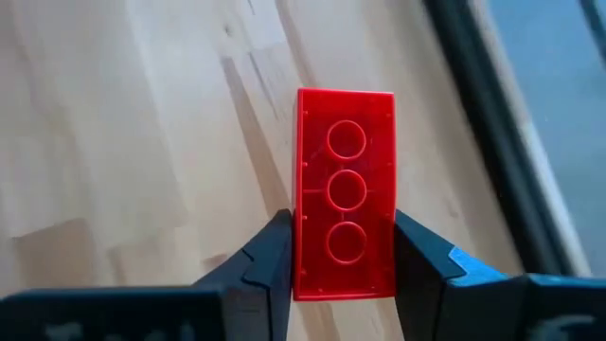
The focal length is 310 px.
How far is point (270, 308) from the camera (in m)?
0.07
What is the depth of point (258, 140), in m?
0.18
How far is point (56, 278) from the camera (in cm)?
16.2
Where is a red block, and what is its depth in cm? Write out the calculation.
Location: (346, 121)
Opposite edges: (344, 299), (345, 91)
Size in the image = sqrt((345 - 344)**2 + (299 - 91)**2) = 208 px
Actual size ~ 6.0 cm
Distance = focal length * actual size / size in the image = 310 * 6.0 / 208 = 8.9 cm
